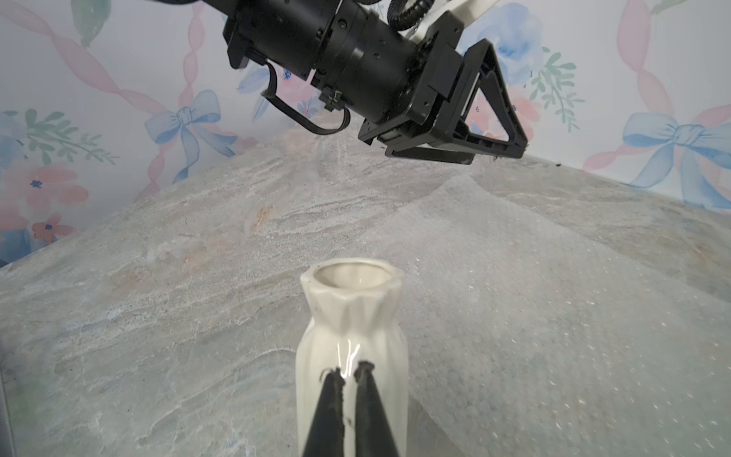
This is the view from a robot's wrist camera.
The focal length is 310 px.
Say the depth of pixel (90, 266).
Approximately 16.2 inches

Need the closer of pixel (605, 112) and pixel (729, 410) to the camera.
Pixel (729, 410)

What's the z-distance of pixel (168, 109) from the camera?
Approximately 22.1 inches

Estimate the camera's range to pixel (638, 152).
Approximately 19.1 inches

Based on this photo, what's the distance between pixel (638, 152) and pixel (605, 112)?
Approximately 3.1 inches

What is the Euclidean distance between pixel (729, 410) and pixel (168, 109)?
Approximately 31.8 inches

